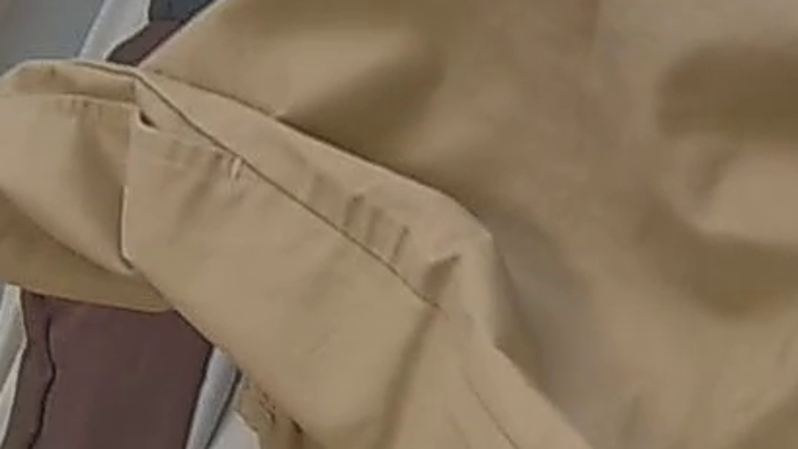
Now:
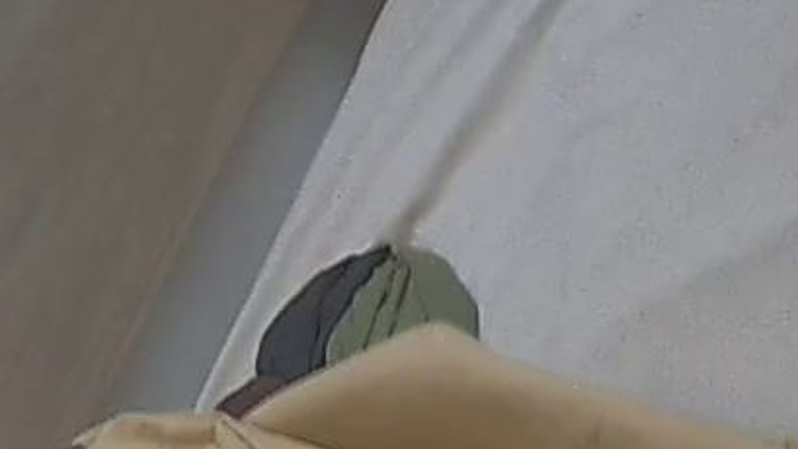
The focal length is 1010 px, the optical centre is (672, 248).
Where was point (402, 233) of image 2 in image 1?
out of view
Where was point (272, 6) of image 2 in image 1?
out of view
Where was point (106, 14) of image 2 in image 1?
out of view
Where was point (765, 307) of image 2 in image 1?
out of view
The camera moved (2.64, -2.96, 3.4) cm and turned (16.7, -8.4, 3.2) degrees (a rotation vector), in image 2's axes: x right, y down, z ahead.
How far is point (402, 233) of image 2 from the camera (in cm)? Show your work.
Same point in image 1: out of view, so can't triangulate
Depth ≈ 72.2 cm
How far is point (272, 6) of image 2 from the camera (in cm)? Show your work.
Same point in image 1: out of view, so can't triangulate
Depth ≈ 125.1 cm
